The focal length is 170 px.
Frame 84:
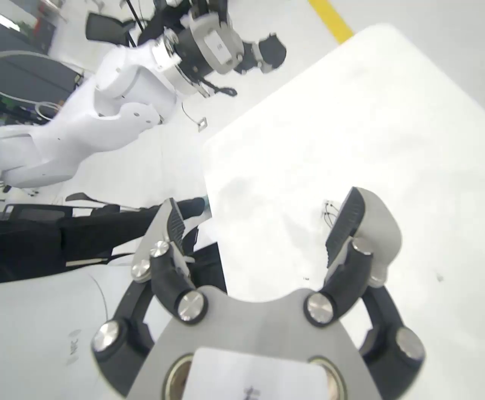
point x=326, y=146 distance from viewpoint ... 15.1 inches.
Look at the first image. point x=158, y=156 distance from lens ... 74.6 inches.
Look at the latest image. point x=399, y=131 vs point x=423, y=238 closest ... Point x=423, y=238.
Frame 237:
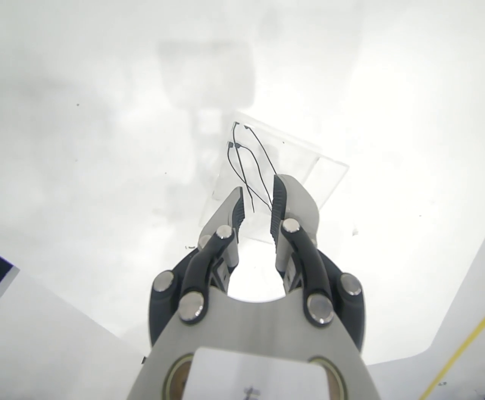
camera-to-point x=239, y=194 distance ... 4.1 inches.
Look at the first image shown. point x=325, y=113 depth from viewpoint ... 15.8 inches.
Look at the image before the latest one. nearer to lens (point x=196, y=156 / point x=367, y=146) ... Point x=367, y=146.
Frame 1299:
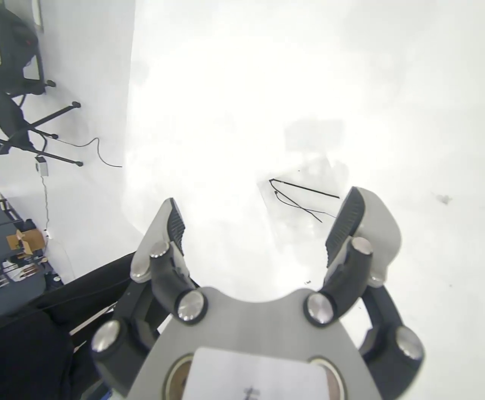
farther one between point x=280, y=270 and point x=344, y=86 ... Point x=280, y=270.
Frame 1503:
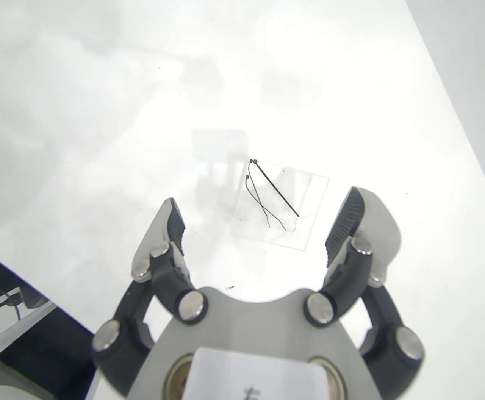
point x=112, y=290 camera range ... 9.5 inches.
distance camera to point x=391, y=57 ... 8.0 inches.
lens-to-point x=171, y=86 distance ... 7.7 inches.
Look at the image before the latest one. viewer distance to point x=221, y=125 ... 10.5 inches.
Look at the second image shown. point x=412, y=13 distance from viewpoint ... 4.7 inches.
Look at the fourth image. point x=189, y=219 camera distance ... 9.0 inches.
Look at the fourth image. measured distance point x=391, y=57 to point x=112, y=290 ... 18.9 inches.
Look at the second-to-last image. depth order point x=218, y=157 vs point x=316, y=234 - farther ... Point x=218, y=157.
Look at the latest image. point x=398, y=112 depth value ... 8.5 inches.
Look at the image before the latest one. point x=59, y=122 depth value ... 73.1 inches.
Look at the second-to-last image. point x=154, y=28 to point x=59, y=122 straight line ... 102.5 inches.
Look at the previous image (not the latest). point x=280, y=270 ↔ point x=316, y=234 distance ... 3.8 inches.
